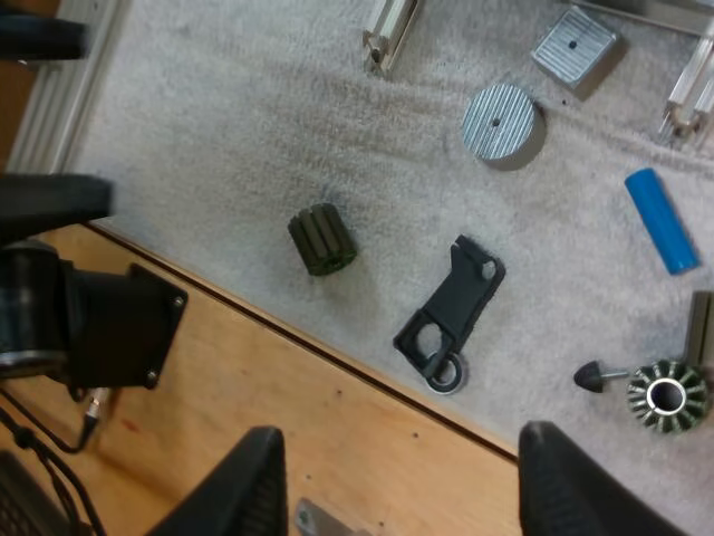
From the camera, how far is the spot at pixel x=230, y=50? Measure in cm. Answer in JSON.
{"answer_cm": 60.5}

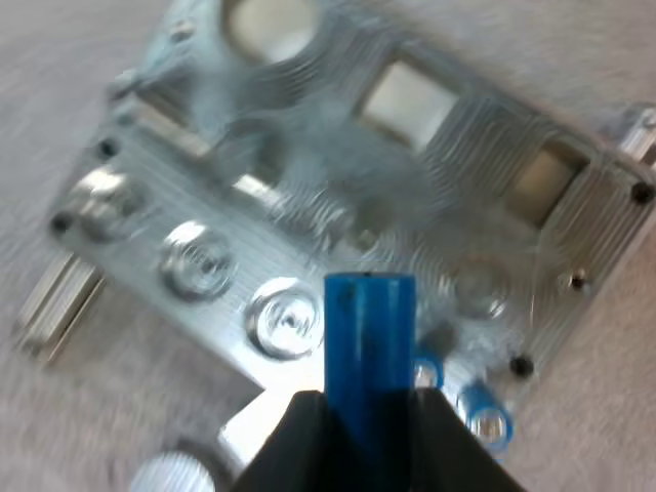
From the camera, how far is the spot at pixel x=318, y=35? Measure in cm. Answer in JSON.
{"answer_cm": 30.2}

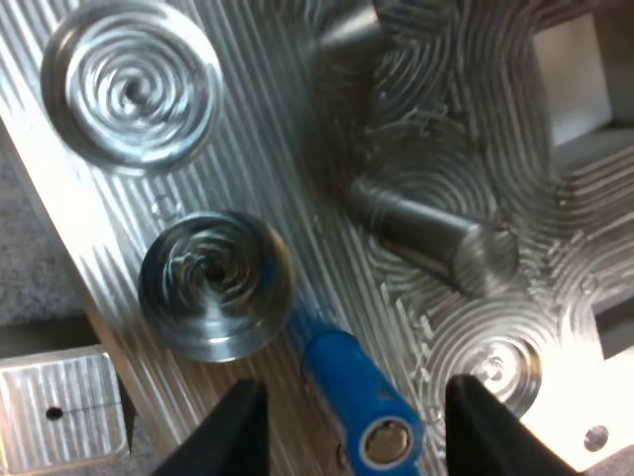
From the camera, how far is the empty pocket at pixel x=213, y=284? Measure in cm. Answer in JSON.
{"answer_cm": 16.3}

